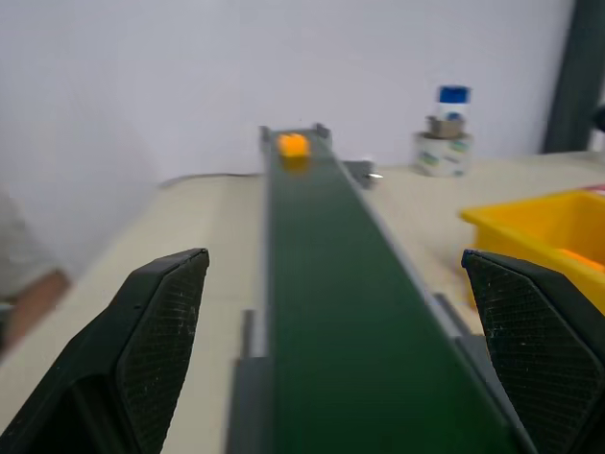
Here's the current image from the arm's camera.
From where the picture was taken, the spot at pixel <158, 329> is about 7 cm away.
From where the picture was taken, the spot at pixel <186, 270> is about 9 cm away.
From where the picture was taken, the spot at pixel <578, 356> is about 6 cm away.
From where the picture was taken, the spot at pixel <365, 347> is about 14 cm away.
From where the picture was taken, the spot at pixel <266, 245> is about 25 cm away.
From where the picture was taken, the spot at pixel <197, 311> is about 10 cm away.
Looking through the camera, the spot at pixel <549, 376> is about 7 cm away.
